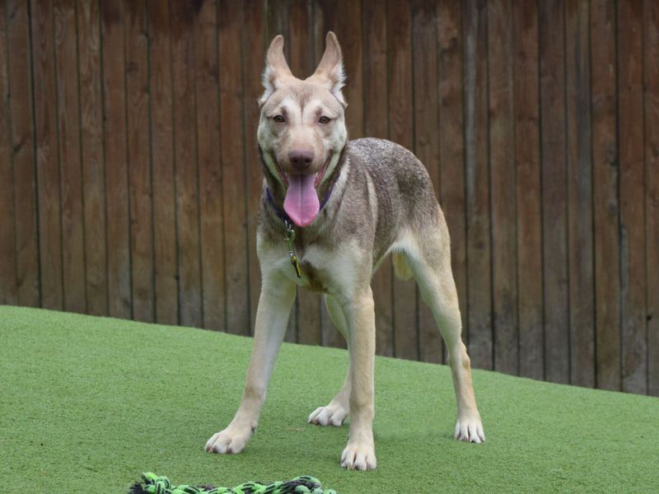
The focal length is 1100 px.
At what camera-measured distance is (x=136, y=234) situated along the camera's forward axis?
8633mm

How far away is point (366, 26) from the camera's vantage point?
8.25 metres

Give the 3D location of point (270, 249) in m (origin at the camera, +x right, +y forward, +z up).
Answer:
(-0.27, 5.06, -0.01)

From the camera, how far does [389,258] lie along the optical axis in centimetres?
837

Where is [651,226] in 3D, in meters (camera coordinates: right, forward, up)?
(2.36, 8.04, 0.15)

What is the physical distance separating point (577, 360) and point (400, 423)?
2.72m

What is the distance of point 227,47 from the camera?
8.41m

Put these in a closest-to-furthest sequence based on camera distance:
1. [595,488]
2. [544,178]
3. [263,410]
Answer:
[595,488]
[263,410]
[544,178]

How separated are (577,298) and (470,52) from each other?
2000 millimetres

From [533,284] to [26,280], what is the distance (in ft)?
13.2

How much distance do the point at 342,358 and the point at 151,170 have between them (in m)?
2.30

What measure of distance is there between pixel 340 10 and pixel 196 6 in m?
1.12

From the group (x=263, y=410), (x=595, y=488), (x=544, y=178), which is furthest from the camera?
(x=544, y=178)

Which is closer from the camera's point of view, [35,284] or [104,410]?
[104,410]

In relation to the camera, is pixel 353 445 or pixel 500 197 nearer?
pixel 353 445

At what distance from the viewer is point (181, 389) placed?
241 inches

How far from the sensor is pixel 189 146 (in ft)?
28.0

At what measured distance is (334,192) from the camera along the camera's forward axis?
5.05 m

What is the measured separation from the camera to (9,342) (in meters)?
6.55

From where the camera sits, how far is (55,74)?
8.69m

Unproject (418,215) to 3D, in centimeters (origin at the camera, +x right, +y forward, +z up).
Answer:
(48, 600, 17)

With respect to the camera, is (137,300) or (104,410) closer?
(104,410)

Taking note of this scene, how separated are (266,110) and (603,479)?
2.27 metres
